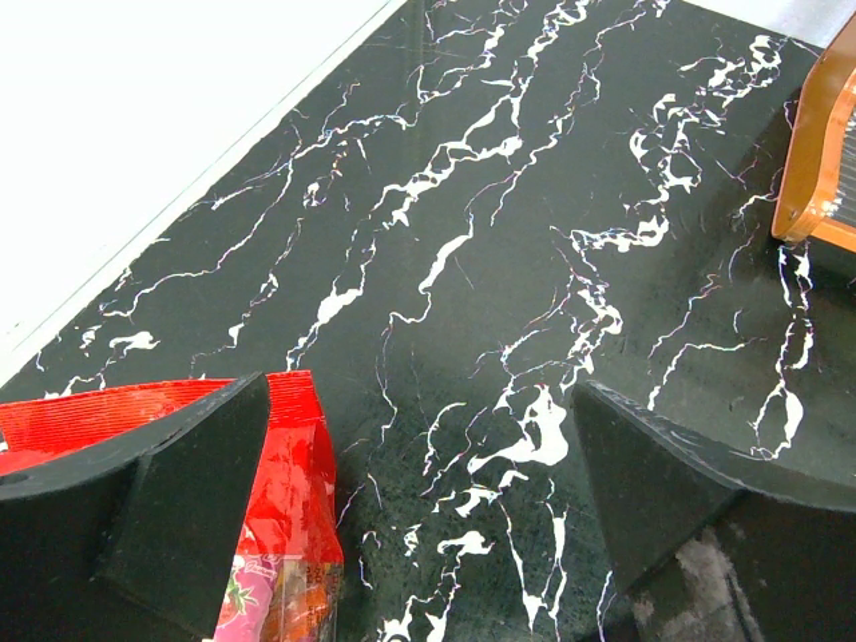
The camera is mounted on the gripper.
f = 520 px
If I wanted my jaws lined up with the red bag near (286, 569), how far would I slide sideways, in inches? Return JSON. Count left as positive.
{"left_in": 1.7}
